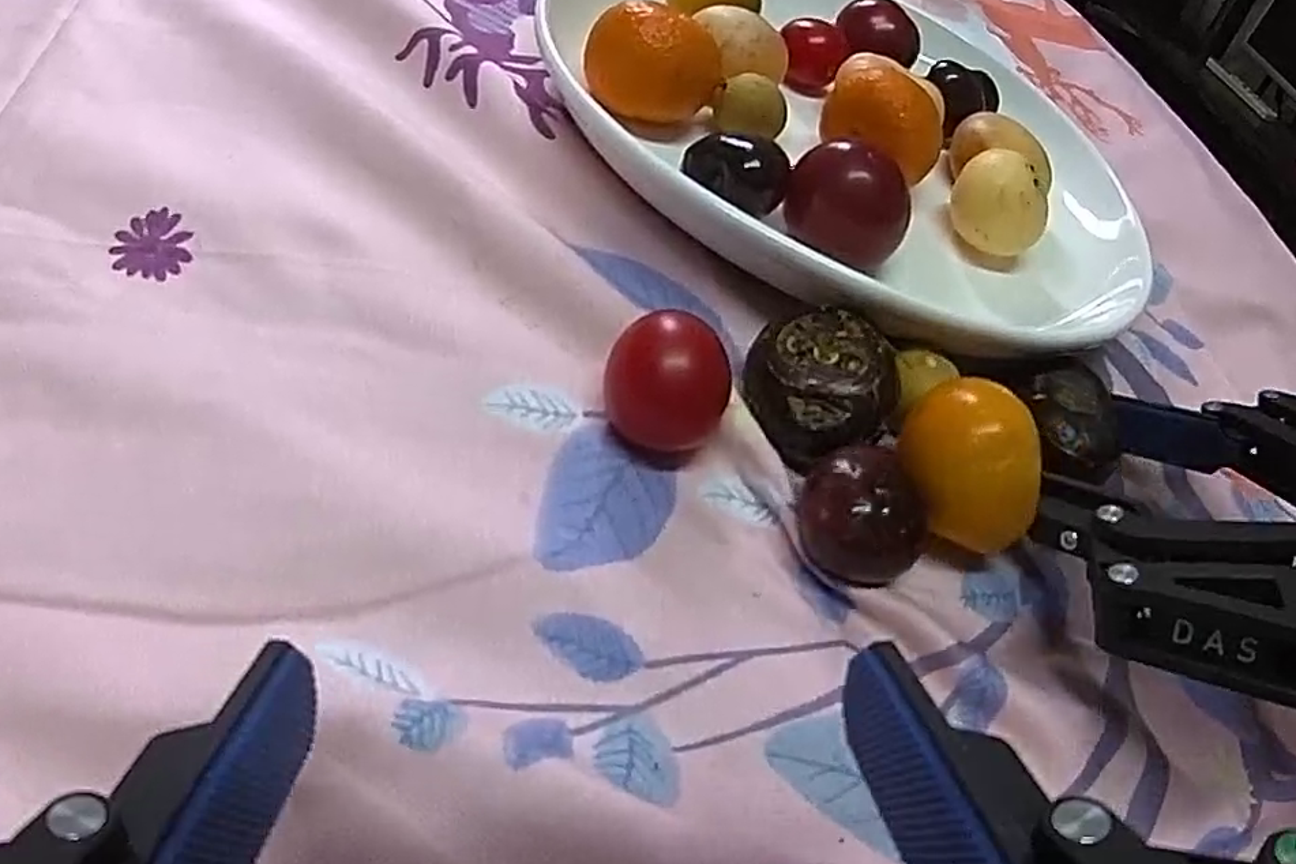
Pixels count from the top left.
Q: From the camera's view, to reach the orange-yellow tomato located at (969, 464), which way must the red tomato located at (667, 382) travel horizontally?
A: Right
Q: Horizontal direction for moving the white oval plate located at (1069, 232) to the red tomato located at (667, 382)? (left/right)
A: Left
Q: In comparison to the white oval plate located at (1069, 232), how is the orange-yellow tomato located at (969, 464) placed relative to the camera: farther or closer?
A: Closer
